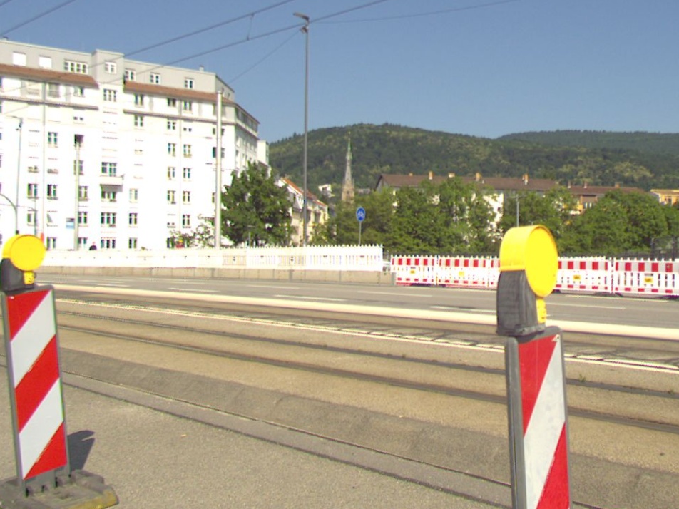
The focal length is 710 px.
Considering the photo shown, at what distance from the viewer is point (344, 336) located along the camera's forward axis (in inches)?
373

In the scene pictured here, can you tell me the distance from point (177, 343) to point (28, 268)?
4752 cm

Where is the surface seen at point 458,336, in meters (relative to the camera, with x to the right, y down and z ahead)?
(1.58, 1.06, 9.29)

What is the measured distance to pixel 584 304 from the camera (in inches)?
694

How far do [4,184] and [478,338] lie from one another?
7954cm

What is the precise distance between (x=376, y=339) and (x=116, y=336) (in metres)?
3.61

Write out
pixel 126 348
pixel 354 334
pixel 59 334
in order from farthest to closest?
pixel 59 334, pixel 354 334, pixel 126 348

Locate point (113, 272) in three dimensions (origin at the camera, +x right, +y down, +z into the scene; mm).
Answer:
(-12886, 996, 42560)

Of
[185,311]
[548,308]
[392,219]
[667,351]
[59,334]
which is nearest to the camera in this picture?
[667,351]

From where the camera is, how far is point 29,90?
8013cm

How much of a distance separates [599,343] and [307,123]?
2728 centimetres

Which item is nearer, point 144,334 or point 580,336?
point 580,336

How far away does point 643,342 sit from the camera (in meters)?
8.57

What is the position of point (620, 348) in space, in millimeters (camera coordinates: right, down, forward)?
(3283, 1075, 8082)

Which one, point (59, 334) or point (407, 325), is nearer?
point (59, 334)

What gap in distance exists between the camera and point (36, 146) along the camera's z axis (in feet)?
264

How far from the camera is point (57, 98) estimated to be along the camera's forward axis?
267 feet

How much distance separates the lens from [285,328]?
10409 millimetres

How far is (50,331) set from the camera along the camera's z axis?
35.4 feet

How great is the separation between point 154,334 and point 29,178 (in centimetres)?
7694

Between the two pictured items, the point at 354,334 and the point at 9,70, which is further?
the point at 9,70

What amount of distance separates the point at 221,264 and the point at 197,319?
73.9 ft

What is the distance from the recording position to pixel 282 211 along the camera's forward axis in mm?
73527
